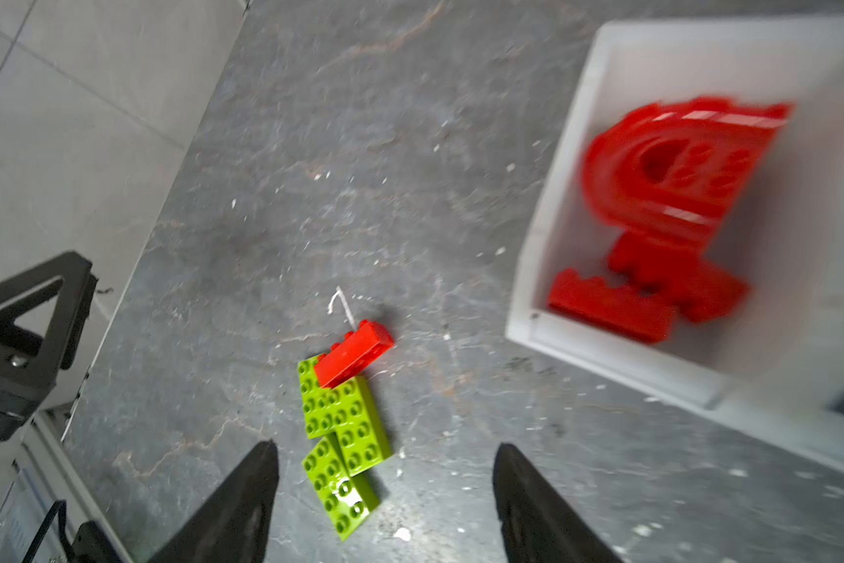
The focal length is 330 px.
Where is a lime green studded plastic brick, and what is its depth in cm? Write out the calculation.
Location: (346, 494)
Edge pixels: (319, 496), (357, 475)
Size in pixels = √((357 - 319)² + (496 - 475)²) = 43 px
Actual size ≈ 3.5 cm
Depth = focal length × actual size / size in pixels = 330 × 3.5 / 43 = 26.9 cm
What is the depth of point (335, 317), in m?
0.317
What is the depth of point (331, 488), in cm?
25.7
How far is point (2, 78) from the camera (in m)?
0.389
